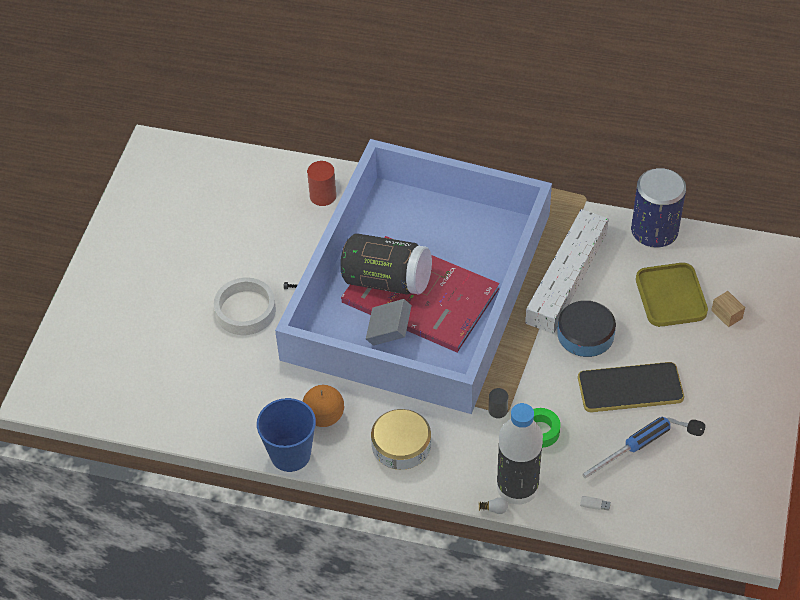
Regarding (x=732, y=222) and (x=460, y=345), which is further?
(x=732, y=222)

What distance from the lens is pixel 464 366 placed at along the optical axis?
2.387m

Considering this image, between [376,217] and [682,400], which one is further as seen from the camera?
[376,217]

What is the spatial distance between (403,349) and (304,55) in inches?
71.00

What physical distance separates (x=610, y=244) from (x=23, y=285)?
1609 millimetres

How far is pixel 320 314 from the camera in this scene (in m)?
2.453

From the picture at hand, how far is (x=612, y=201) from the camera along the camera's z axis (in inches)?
147.20

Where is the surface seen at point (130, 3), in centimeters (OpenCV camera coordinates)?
(-69.8, -76.8, 419.2)

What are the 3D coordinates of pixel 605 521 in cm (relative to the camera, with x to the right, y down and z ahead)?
(28.3, 30.5, 222.6)

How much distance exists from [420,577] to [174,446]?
47.9 centimetres

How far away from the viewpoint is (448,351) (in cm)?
240.5

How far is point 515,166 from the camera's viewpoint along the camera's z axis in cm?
381.3

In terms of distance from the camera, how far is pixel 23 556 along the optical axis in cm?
226.4

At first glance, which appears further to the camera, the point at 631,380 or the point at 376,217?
the point at 376,217

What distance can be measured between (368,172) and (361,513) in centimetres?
93.3

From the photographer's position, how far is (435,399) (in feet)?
7.682

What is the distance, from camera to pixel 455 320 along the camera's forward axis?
2.422 m

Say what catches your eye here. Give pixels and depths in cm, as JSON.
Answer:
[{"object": "box", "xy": [388, 322], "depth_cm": 237.8}, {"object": "cup", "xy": [287, 433], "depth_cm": 231.0}]
